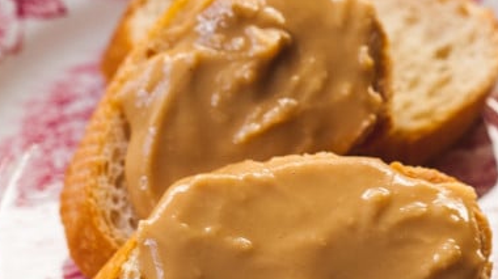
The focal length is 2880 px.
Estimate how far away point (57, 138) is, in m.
0.528
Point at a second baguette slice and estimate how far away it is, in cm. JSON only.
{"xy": [414, 39], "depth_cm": 52.5}
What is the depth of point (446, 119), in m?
0.503
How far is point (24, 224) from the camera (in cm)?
50.9
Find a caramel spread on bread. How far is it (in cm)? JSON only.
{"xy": [311, 265], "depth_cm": 44.6}
